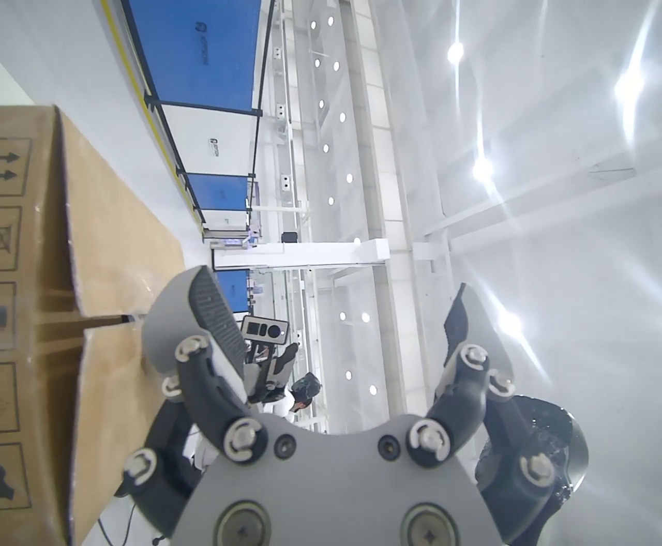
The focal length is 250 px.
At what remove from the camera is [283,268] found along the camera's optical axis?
334.47 inches

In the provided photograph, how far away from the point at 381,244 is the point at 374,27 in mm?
7773

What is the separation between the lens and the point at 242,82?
235.1 cm

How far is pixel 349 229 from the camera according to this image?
30.815 ft

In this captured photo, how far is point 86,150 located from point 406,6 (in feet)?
35.98

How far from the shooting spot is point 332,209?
9893 millimetres

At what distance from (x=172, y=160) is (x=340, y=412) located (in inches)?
363.00

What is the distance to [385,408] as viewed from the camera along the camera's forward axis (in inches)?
323.44

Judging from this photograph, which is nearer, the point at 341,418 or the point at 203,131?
the point at 203,131

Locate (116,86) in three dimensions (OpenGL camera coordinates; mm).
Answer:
(-1718, 1441, -1750)

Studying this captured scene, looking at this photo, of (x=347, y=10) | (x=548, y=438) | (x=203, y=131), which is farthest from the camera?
(x=347, y=10)

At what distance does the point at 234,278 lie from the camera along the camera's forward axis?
8.08 m

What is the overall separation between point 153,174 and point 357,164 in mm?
7338

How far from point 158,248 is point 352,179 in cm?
952.9

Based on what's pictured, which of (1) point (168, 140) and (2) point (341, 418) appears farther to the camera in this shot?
(2) point (341, 418)

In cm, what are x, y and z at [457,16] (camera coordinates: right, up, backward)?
(290.0, 627.7, -549.3)

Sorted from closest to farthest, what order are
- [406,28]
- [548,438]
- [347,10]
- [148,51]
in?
[548,438], [148,51], [406,28], [347,10]

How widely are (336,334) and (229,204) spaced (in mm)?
6222

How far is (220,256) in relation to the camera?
7.55 meters

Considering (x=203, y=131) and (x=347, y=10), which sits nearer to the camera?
(x=203, y=131)

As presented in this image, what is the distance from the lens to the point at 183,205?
418.7 cm

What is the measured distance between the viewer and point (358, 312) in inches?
356.82

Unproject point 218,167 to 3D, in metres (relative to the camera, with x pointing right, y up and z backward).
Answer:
(-1.851, 1.644, -3.758)
